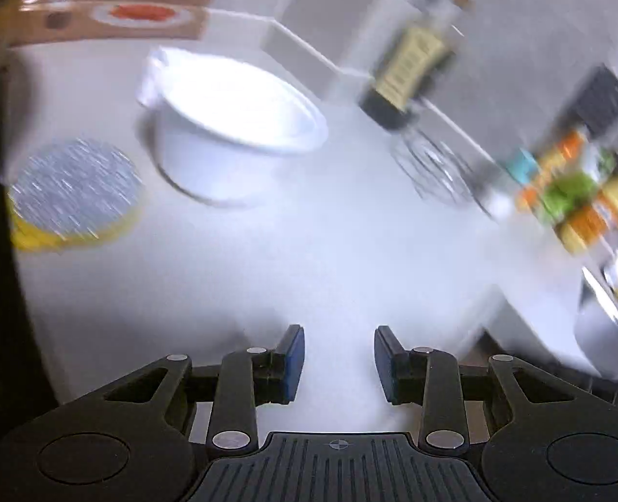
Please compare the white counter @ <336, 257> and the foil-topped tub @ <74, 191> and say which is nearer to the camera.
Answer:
foil-topped tub
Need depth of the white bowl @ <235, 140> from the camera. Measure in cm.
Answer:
23.3
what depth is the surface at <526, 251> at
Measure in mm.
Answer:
530
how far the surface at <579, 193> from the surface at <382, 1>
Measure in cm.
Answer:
55.0
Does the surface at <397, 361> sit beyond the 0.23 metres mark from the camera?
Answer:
No
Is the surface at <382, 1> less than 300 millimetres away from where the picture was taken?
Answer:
No
